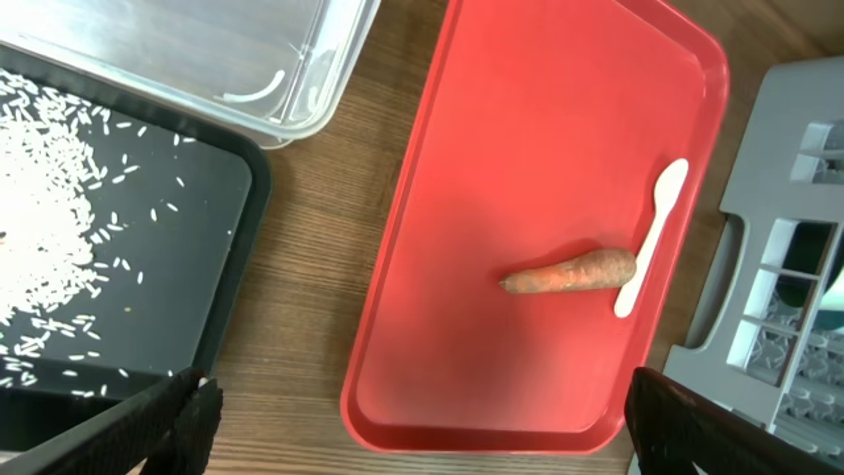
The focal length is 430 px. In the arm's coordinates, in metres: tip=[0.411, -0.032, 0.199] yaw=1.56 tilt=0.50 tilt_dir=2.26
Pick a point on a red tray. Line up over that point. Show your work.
Red tray: at (575, 96)
Where the gripper would land: (301, 247)
Error right in the image ≈ 0.221 m
Error up in the image ≈ 0.113 m
Image right, in the arm's axes = (cos(yaw), sin(yaw)) = (cos(1.56), sin(1.56)) = (0.011, 1.000)
Image up, in the arm's axes = (-sin(yaw), cos(yaw)) = (-1.000, 0.011)
Move = error right × image right + error up × image up = 0.221 × (0.011, 1.000) + 0.113 × (-1.000, 0.011) = (-0.111, 0.222) m
New position = tip + move = (0.411, -0.032) + (-0.111, 0.222) = (0.300, 0.190) m
Distance to move = √((-0.111)² + 0.222²) = 0.248 m
Lined up before moving (within 0.02 m)? 0.248 ≥ 0.02, so no
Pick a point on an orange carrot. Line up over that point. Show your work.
Orange carrot: at (602, 269)
Where the gripper would land: (301, 247)
Error right in the image ≈ 0.237 m
Error up in the image ≈ -0.027 m
Image right, in the arm's axes = (cos(yaw), sin(yaw)) = (cos(1.56), sin(1.56)) = (0.011, 1.000)
Image up, in the arm's axes = (-sin(yaw), cos(yaw)) = (-1.000, 0.011)
Move = error right × image right + error up × image up = 0.237 × (0.011, 1.000) + (-0.027) × (-1.000, 0.011) = (0.030, 0.237) m
New position = tip + move = (0.411, -0.032) + (0.030, 0.237) = (0.441, 0.205) m
Distance to move = √(0.030² + 0.237²) = 0.239 m
Lined up before moving (within 0.02 m)? 0.239 ≥ 0.02, so no
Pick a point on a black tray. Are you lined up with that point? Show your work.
Black tray: at (42, 411)
Where the gripper would land: (301, 247)
Error right in the image ≈ -0.145 m
Error up in the image ≈ -0.085 m
Image right, in the arm's axes = (cos(yaw), sin(yaw)) = (cos(1.56), sin(1.56)) = (0.011, 1.000)
Image up, in the arm's axes = (-sin(yaw), cos(yaw)) = (-1.000, 0.011)
Move = error right × image right + error up × image up = -0.145 × (0.011, 1.000) + (-0.085) × (-1.000, 0.011) = (0.083, -0.146) m
New position = tip + move = (0.411, -0.032) + (0.083, -0.146) = (0.494, -0.178) m
Distance to move = √(0.083² + (-0.146)²) = 0.168 m
Lined up (within 0.02 m)? 0.168 ≥ 0.02, so no
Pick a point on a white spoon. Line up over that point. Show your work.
White spoon: at (673, 178)
Where the gripper would land: (301, 247)
Error right in the image ≈ 0.336 m
Error up in the image ≈ 0.048 m
Image right, in the arm's axes = (cos(yaw), sin(yaw)) = (cos(1.56), sin(1.56)) = (0.011, 1.000)
Image up, in the arm's axes = (-sin(yaw), cos(yaw)) = (-1.000, 0.011)
Move = error right × image right + error up × image up = 0.336 × (0.011, 1.000) + 0.048 × (-1.000, 0.011) = (-0.044, 0.337) m
New position = tip + move = (0.411, -0.032) + (-0.044, 0.337) = (0.367, 0.305) m
Distance to move = √((-0.044)² + 0.337²) = 0.340 m
Lined up before moving (within 0.02 m)? 0.340 ≥ 0.02, so no
